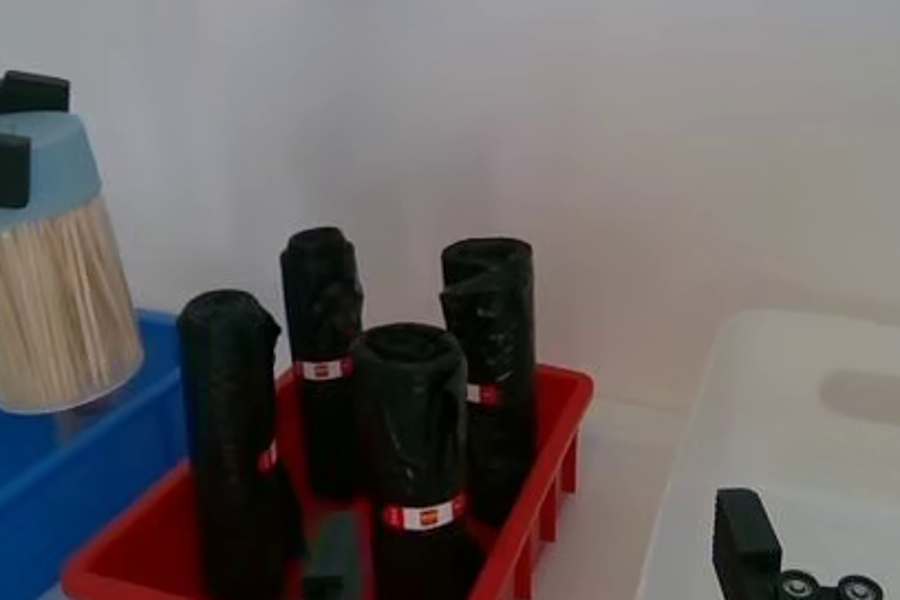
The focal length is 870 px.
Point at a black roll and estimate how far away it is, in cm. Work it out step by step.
Location: (248, 508)
Edge pixels: (189, 456), (275, 447)
Size in the image = √((275 − 189)² + (456 − 447)²) = 86 px
Physical size ≈ 3.7 cm
Depth = focal length × physical size / size in the image = 870 × 3.7 / 86 = 37.4 cm
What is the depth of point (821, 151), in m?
0.513
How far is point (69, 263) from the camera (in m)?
0.241
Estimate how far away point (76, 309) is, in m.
0.246
